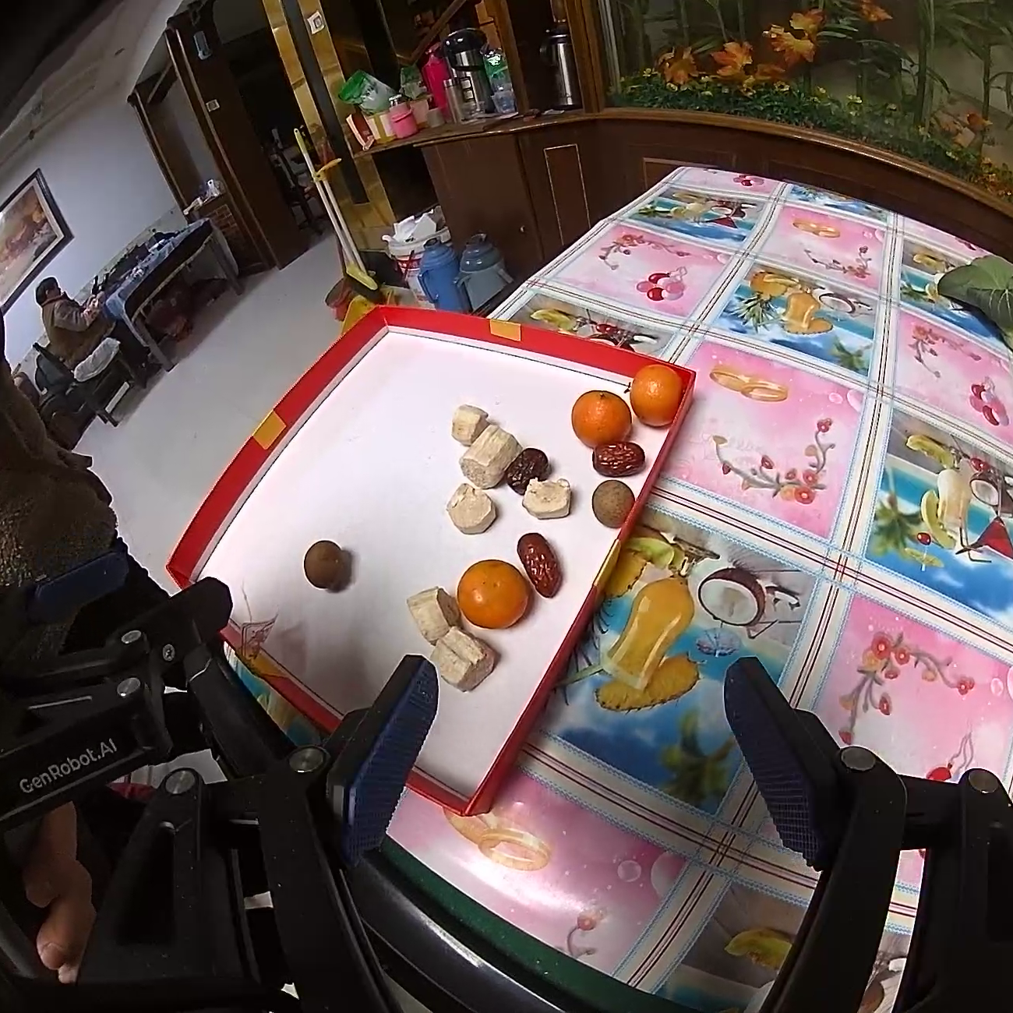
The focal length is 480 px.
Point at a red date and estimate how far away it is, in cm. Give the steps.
Pixel: (538, 564)
Edge pixels: (526, 533), (556, 593)
Span in the image = sqrt((556 - 526)^2 + (593 - 533)^2) = 67 px
Actual span: about 3.3 cm
Depth = focal length * actual span / span in the image = 480 * 3.3 / 67 = 23.6 cm
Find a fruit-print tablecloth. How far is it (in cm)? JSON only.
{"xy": [915, 468], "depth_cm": 24.5}
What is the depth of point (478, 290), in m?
1.437
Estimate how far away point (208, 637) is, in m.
0.123
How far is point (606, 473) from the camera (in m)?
0.260
